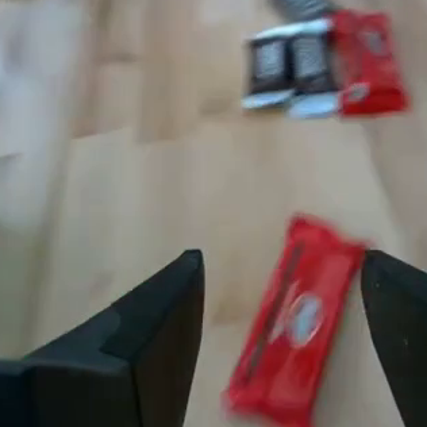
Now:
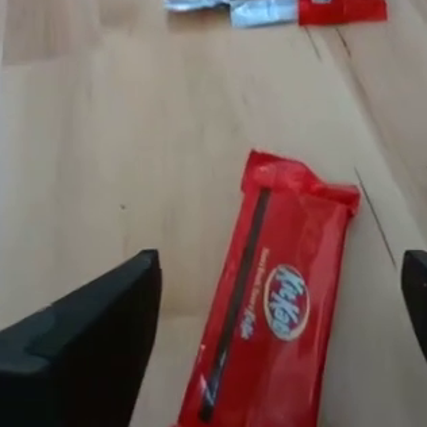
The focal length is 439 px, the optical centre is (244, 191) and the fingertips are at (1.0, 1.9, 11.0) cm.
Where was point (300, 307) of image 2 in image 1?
[313, 323]
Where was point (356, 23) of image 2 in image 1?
[383, 114]
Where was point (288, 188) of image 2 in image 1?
[316, 243]
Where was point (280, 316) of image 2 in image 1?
[299, 329]
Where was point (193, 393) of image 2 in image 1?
[239, 370]
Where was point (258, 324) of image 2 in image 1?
[284, 333]
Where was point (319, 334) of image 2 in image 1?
[323, 342]
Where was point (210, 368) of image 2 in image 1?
[250, 354]
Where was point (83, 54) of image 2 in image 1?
[188, 137]
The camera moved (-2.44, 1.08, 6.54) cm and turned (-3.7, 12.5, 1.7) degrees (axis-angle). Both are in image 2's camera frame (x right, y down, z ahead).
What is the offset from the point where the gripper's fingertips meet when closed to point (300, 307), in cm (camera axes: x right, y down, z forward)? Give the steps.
In image 1: (313, 323)
Lens distortion: small
Corrected for the turn = (313, 323) rotated by (3.7, -12.5, -1.7) degrees = (220, 291)
Disparity in x = 220 - 300 = -80 px
Pixels from centre = 220 - 244 = -24 px
Depth = (focal length × move right - pixels from centre × move ahead) / disparity = (439 × (-2.44) - (-24) × 6.54) / (-80) = (-1071.16 - (-156.96)) / (-80) = -914.2 / (-80) = 11.4 cm
Right of the camera = (x - centre x) × depth / focal length = (300 - 244) × 11.4 / 439 = 1.5 cm
Down from the camera = (y - centre y) × depth / focal length = (307 - 191) × 11.4 / 439 = 3.0 cm
Offset = (right, down, depth) - fingertips = (1.5, 3.0, 11.4) - (1.0, 1.9, 11.0) = (0.5, 1.1, 0.4) cm
Is that point where the fingertips would close? maybe
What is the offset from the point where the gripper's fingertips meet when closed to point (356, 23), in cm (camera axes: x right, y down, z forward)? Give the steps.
In image 1: (383, 114)
Lens distortion: small
Corrected for the turn = (383, 114) rotated by (3.7, -12.5, -1.7) degrees = (281, 86)
Disparity in x = 281 - 356 = -75 px
Pixels from centre = 281 - 244 = 37 px
Depth = (focal length × move right - pixels from centre × move ahead) / disparity = (439 × (-2.44) - 37 × 6.54) / (-75) = (-1071.16 - 241.98) / (-75) = -1313.14 / (-75) = 17.5 cm
Right of the camera = (x - centre x) × depth / focal length = (356 - 244) × 17.5 / 439 = 4.5 cm
Down from the camera = (y - centre y) × depth / focal length = (23 - 191) × 17.5 / 439 = -6.7 cm
Offset = (right, down, depth) - fingertips = (4.5, -6.7, 17.5) - (1.0, 1.9, 11.0) = (3.5, -8.6, 6.5) cm
Is that point where the fingertips would close? no
